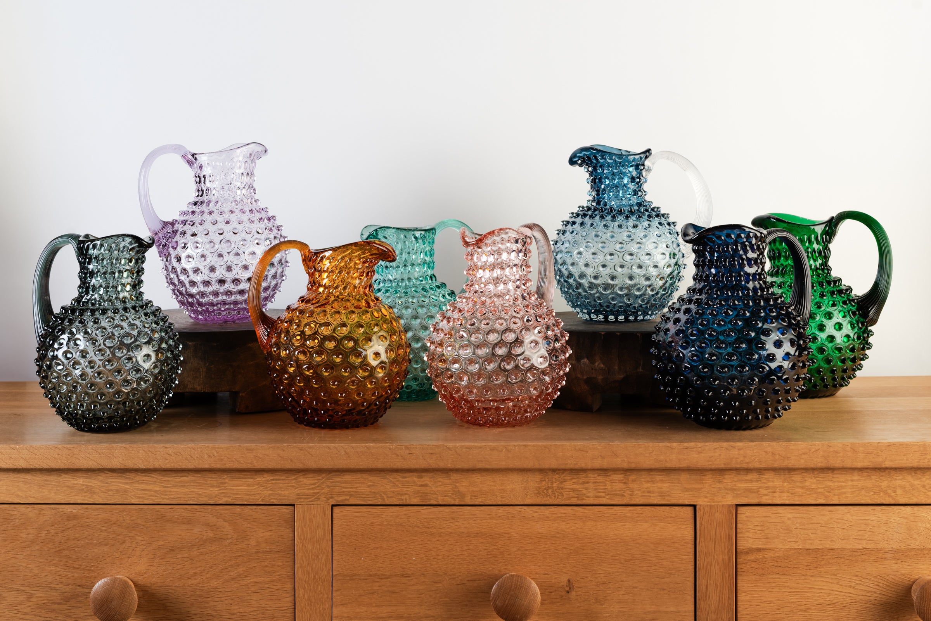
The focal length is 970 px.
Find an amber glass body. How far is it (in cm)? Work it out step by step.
Location: (334, 337)
Opposite edges: (323, 250), (343, 426)
Apparent span = √((343 − 323)² + (426 − 250)²) = 177 px
Physical span ≈ 20.7 cm
Depth = focal length × physical span / apparent span = 970 × 20.7 / 177 = 113.4 cm
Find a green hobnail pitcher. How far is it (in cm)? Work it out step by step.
Location: (831, 297)
Opposite edges: (815, 220), (848, 384)
Apparent span = √((848 − 815)² + (384 − 220)²) = 167 px
Physical span ≈ 22.1 cm
Depth = focal length × physical span / apparent span = 970 × 22.1 / 167 = 128.4 cm
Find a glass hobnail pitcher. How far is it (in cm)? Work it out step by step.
Location: (734, 332)
Opposite edges: (725, 428), (746, 226)
Apparent span = √((746 − 725)² + (428 − 226)²) = 203 px
Physical span ≈ 23.3 cm
Depth = focal length × physical span / apparent span = 970 × 23.3 / 203 = 111.3 cm
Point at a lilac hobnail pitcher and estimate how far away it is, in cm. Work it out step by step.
Location: (215, 233)
Opposite edges: (208, 153), (224, 321)
Apparent span = √((224 − 208)² + (321 − 153)²) = 169 px
Physical span ≈ 21.9 cm
Depth = focal length × physical span / apparent span = 970 × 21.9 / 169 = 125.7 cm
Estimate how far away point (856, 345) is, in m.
1.276
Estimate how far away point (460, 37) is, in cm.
155.3
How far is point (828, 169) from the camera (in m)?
1.566
